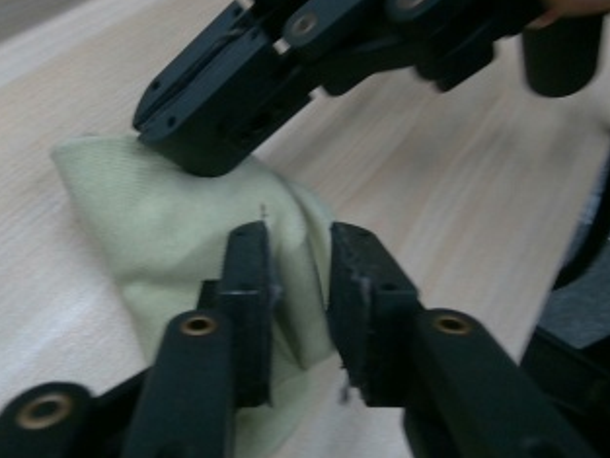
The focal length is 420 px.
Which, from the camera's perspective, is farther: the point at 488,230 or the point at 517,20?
the point at 488,230

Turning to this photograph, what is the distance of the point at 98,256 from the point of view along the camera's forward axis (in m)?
0.12

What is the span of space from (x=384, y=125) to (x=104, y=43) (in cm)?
11.6

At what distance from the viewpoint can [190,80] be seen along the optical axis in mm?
100

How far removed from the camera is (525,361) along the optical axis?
36.0 centimetres

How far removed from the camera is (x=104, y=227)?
91 mm

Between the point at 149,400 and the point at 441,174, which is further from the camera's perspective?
the point at 441,174

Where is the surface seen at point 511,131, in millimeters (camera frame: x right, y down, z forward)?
(92, -44, 197)

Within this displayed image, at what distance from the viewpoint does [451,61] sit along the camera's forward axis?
0.09 metres

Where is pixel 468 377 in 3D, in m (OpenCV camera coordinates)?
(0.022, 0.020, 0.058)

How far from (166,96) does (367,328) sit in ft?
0.24

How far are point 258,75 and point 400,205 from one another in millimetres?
86

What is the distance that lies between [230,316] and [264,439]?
0.05 meters

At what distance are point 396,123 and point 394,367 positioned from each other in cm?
12.9

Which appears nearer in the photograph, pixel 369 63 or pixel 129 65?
pixel 369 63

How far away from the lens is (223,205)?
0.10 metres

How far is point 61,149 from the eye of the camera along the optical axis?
0.09 metres

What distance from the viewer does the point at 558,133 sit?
8.10 inches

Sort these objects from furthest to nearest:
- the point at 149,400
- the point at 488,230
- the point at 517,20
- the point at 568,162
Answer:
the point at 568,162 > the point at 488,230 > the point at 517,20 > the point at 149,400

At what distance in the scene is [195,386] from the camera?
0.169 ft

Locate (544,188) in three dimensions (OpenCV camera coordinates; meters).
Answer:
(0.100, -0.017, 0.186)

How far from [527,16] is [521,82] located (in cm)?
14.8

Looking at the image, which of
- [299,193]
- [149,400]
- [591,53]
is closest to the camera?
[149,400]
